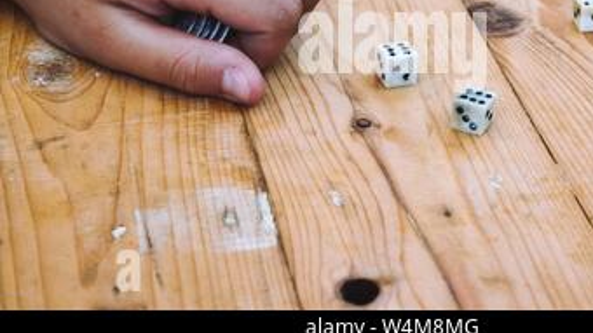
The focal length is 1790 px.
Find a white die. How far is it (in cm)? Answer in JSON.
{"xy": [473, 110], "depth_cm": 61.1}
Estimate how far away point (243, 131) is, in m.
0.616
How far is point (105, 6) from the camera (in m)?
0.629
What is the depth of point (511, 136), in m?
0.619
